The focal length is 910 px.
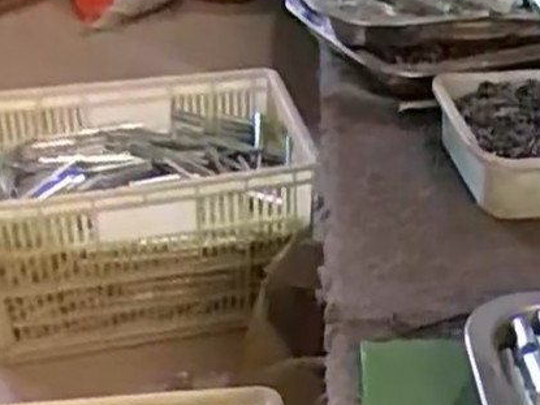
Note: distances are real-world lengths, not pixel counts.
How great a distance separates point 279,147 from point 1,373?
1.576 feet

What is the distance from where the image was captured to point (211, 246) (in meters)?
1.22

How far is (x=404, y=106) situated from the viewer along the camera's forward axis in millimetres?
644

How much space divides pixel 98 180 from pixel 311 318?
1.111ft

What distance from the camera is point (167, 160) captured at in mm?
1319

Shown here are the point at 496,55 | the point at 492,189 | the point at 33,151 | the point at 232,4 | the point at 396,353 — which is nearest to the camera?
the point at 396,353

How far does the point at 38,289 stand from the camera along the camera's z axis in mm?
1183

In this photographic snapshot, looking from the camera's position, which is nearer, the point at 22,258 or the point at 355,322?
the point at 355,322

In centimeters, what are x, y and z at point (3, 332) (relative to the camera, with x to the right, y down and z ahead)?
(-34.3, 16.8, 120.0)

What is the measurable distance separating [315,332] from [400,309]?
2.470 feet

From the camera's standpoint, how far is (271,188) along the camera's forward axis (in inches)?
46.48

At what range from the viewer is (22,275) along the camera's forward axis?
1.16 meters

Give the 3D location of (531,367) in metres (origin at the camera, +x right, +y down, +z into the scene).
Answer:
(0.110, 0.070, 0.379)

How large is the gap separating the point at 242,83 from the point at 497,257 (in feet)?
2.90

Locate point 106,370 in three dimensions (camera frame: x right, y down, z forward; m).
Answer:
(-0.226, 0.232, 1.275)

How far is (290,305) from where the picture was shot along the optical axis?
4.048 feet

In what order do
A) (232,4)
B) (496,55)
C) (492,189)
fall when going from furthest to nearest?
1. (232,4)
2. (496,55)
3. (492,189)

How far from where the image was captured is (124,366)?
4.195 ft

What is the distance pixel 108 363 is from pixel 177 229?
23.4 centimetres

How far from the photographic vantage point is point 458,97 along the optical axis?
1.961 ft

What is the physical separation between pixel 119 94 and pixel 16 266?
321mm

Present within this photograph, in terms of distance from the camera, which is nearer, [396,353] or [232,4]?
[396,353]

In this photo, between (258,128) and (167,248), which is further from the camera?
(258,128)
